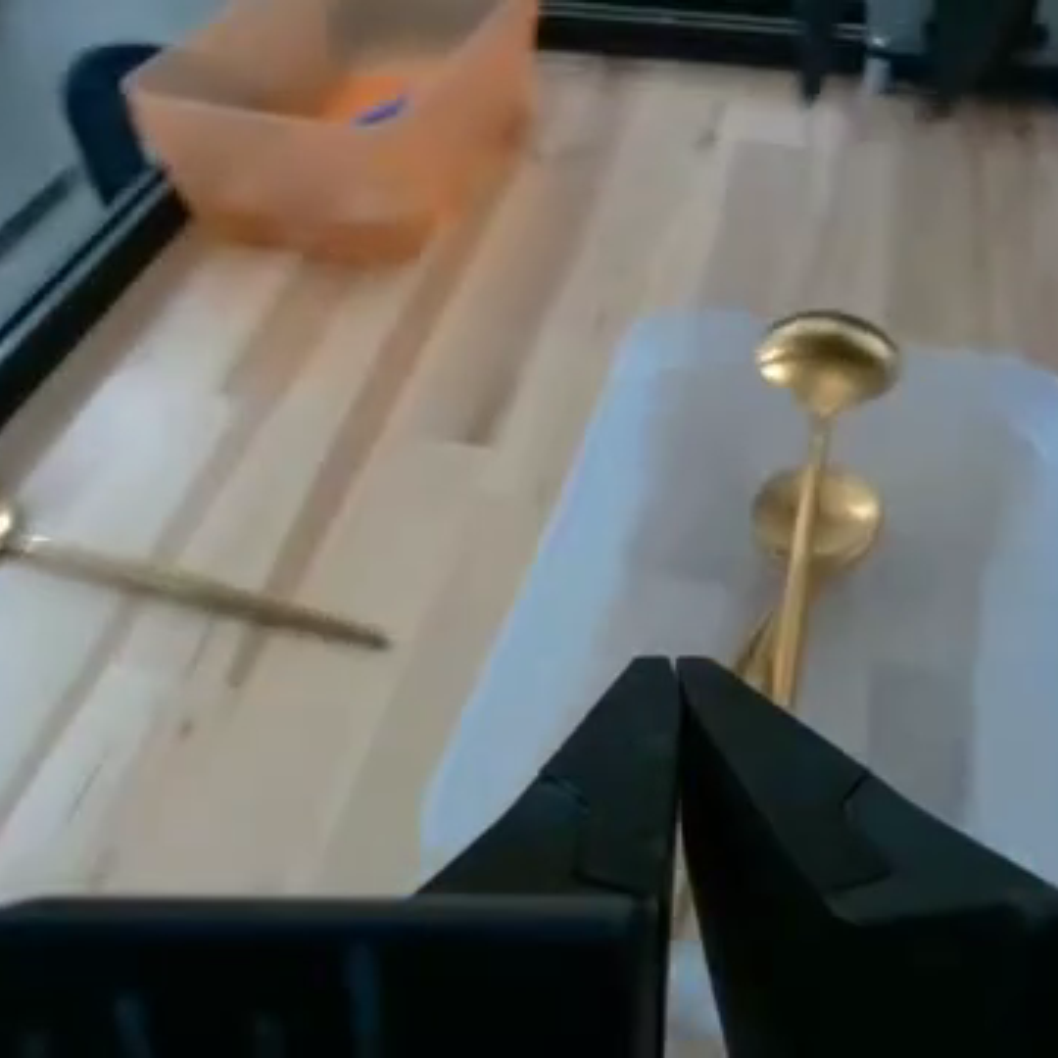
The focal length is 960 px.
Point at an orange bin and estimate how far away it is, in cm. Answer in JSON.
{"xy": [360, 72], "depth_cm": 53.1}
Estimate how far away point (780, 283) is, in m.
0.408
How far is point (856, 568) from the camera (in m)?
0.305
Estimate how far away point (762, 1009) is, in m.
0.072
